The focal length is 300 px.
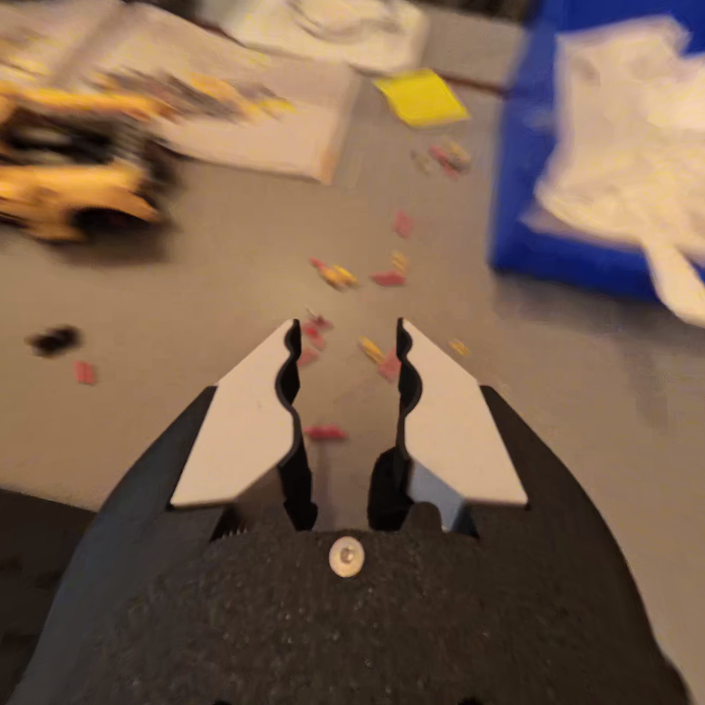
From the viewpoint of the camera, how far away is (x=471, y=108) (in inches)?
13.24

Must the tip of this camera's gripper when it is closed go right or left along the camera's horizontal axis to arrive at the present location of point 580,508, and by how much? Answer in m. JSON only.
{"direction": "right", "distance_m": 0.047}

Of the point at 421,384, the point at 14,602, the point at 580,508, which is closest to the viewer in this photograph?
the point at 580,508

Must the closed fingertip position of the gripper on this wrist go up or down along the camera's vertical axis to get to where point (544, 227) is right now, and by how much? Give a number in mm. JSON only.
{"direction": "up", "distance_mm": 68}

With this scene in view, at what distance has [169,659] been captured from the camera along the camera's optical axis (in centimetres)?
4.0

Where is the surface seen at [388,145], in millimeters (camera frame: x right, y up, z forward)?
(37, 213, 305)

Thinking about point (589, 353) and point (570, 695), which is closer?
point (570, 695)

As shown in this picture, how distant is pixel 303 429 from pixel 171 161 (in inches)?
11.05

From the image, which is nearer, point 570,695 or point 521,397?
point 570,695

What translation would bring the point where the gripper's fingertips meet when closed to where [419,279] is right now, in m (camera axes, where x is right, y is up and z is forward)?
(0.056, 0.045, 0.093)

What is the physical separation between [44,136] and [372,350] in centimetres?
28.3

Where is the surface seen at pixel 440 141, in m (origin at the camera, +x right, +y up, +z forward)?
(0.093, 0.222, 0.312)

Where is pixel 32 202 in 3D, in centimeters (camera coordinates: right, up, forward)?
(-21.7, 10.2, 20.1)

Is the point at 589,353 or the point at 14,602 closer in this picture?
the point at 14,602

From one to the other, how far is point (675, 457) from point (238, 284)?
1.109 ft

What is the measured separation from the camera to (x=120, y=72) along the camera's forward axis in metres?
0.286

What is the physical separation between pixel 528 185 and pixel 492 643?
0.234 meters

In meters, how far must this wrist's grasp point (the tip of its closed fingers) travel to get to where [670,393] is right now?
0.252

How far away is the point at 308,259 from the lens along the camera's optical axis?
246 millimetres

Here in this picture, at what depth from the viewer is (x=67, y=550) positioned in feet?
0.490

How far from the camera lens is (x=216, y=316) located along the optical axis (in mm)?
221

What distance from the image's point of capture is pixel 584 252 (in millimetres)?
199

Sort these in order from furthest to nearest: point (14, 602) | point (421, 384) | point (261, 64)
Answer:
point (261, 64)
point (14, 602)
point (421, 384)

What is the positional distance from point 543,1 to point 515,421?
400 millimetres

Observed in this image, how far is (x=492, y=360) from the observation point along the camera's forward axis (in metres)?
0.222

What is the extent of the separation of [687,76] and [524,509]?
0.367 meters

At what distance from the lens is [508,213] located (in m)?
0.222
